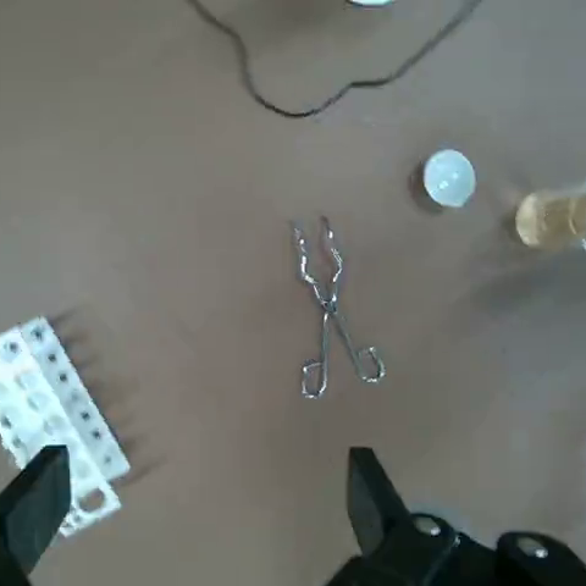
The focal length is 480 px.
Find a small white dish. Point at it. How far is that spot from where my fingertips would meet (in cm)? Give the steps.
Where the fingertips would meet: pixel (212, 453), depth ≈ 15.6 cm
Small white dish: pixel (448, 171), depth ≈ 58.8 cm
Ahead = object depth − fingertip depth = 58.8 − 15.6 = 43.2 cm
Right of the fingertips ≈ 27.1 cm
Down from the fingertips ≈ -21.1 cm
Distance = √(ahead² + right² + down²) = √(43.2² + 27.1² + (-21.1)²) = 55.2 cm
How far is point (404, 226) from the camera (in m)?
0.611
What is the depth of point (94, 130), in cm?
56.0
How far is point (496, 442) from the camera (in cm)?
65.7
